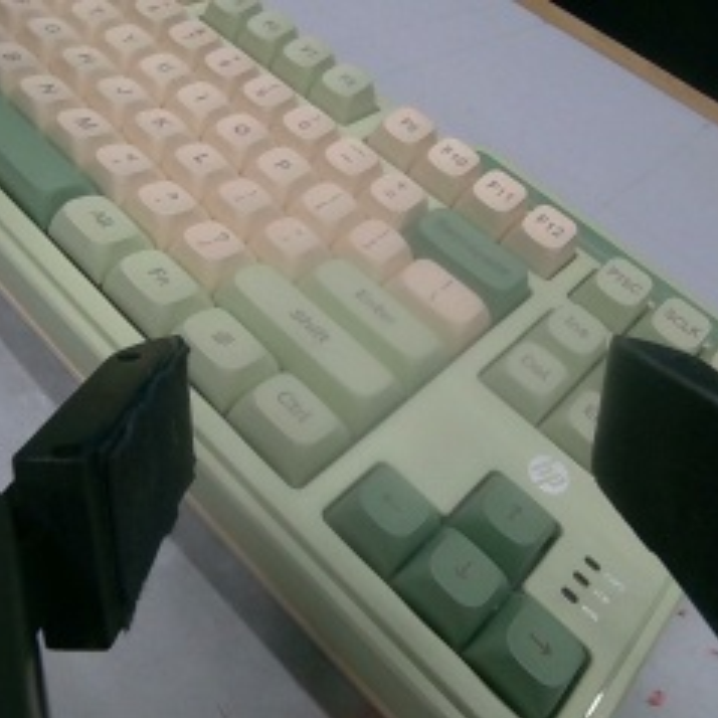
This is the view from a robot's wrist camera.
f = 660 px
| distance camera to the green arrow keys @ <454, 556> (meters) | 0.129 |
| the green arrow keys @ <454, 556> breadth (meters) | 0.018 |
